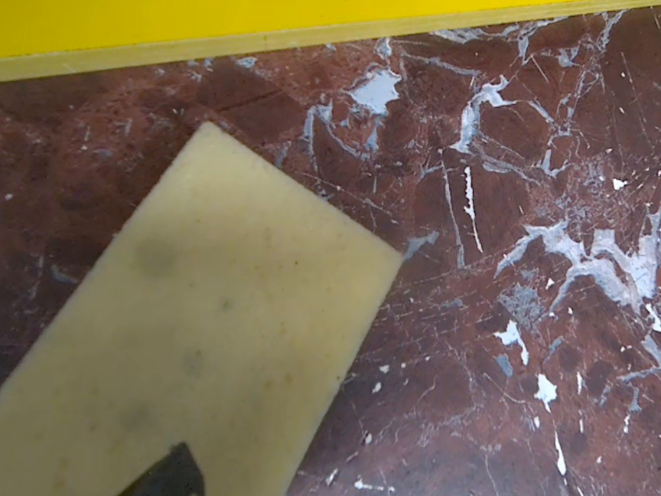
Operator: Could you estimate how far pixel (656, 239) is from the camera? Reply in plain English.
Robot: Seen from the camera, pixel (656, 239) lies at a depth of 21.4 centimetres.
Operator: If I'm looking through this camera, how far away is pixel (356, 307)? Reply in plain English.
Robot: The z-distance from the camera to pixel (356, 307) is 15.7 centimetres.
Operator: Between pixel (487, 33) and pixel (97, 89), which is at greater depth? Reply in plain English.
Robot: Of pixel (487, 33) and pixel (97, 89), the more remote from the camera is pixel (487, 33).
Operator: Is pixel (425, 63) out past 30 centimetres from the camera? (Y/N)
Robot: N
Operator: What's the distance to pixel (182, 167) from the camera position? Reply in plain English.
Robot: From where the picture was taken, pixel (182, 167) is about 15.2 centimetres away.
Operator: Can you tell if pixel (304, 71) is more than 40 centimetres away from the camera? (Y/N)
Robot: N
Operator: Please compute the straight-line distance between pixel (656, 239) and pixel (425, 63). Reply in plain English.
Robot: Pixel (425, 63) lies at a distance from pixel (656, 239) of about 13.1 centimetres.
